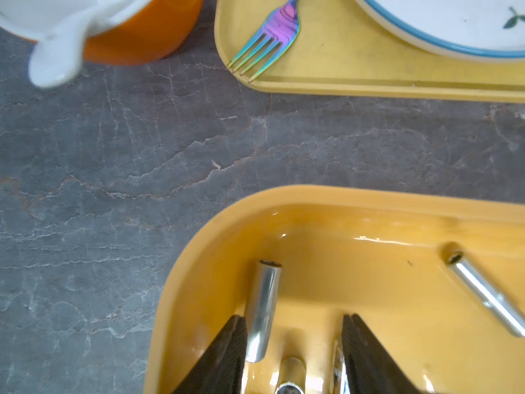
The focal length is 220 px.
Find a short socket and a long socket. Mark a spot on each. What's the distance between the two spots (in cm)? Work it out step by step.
Short socket: at (291, 372), depth ~ 11.8 cm
Long socket: at (263, 314), depth ~ 11.8 cm
Gap across the image ~ 3.3 cm
Depth gap = 11.8 - 11.8 = 0.0 cm
Total distance = sqrt(gap across the image**2 + depth gap**2) = sqrt(3.3**2 + 0.0**2) = 3.3 cm
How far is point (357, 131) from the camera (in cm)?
13.9
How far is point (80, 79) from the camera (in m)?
0.154
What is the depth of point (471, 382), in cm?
12.1
